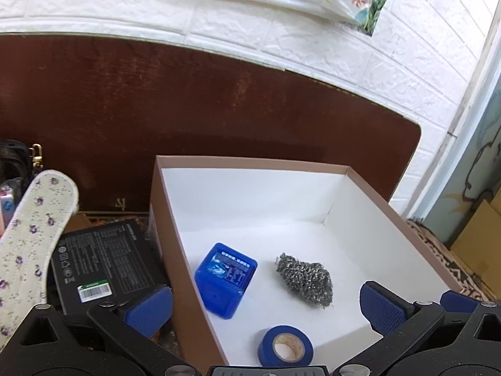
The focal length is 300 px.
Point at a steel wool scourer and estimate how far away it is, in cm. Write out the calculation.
Pixel: (304, 278)
Endpoints: (278, 273), (332, 289)
Span in pixels = sqrt((332 - 278)^2 + (289 - 273)^2) = 56 px
Real span ≈ 7.3 cm
Distance from the camera = focal length * real span / span in pixels = 300 * 7.3 / 56 = 39.1 cm
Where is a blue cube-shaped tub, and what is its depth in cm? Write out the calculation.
Pixel: (226, 281)
Endpoints: (197, 268), (244, 292)
Span in pixels = sqrt((244 - 197)^2 + (292 - 268)^2) = 53 px
Real span ≈ 5.4 cm
Distance from the camera = focal length * real span / span in pixels = 300 * 5.4 / 53 = 30.6 cm
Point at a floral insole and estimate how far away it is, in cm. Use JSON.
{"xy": [16, 259], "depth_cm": 19.5}
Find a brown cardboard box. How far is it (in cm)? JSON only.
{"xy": [166, 222], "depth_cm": 26.1}
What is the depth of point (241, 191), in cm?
39.8
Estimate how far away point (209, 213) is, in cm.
39.7
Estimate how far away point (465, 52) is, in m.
0.527
